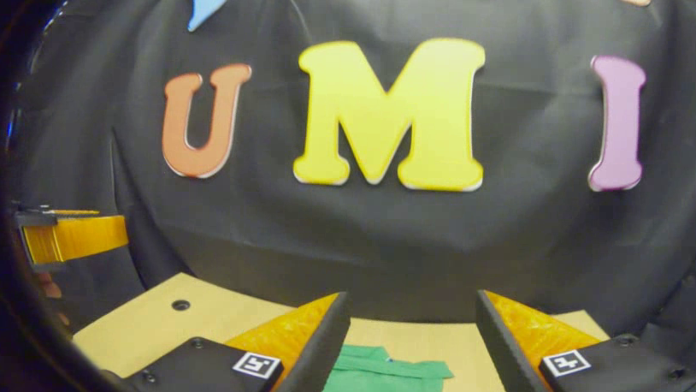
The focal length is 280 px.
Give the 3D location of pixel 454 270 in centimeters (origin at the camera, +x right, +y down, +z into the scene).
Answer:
(19.4, 16.3, 47.4)

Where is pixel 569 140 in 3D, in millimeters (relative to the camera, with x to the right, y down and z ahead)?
(389, -109, 363)

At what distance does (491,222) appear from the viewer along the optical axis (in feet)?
1.423

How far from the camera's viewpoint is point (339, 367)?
415 millimetres

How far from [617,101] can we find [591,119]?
9.6 cm

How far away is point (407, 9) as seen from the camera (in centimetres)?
42.1

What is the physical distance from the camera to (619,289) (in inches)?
14.86

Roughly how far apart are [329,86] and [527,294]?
0.626m

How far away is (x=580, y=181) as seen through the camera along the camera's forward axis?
369 mm

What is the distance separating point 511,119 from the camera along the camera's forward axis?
1.294 feet

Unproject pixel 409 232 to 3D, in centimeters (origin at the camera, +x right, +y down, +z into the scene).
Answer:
(10.7, 7.4, 47.6)

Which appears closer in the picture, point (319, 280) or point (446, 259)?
point (446, 259)

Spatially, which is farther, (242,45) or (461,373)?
(242,45)

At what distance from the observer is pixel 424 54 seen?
42.2 centimetres

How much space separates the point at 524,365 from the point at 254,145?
568 mm

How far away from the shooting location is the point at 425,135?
1.448ft

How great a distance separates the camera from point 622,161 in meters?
0.328

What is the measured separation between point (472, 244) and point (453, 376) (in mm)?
290

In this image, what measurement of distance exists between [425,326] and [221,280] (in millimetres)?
524

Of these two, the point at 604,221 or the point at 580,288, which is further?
the point at 580,288

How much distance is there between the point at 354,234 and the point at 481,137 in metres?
0.304
